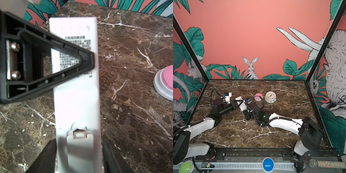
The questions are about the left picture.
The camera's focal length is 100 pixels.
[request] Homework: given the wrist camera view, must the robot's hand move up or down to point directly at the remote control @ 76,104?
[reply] up
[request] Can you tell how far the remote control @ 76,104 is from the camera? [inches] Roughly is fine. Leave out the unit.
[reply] 4
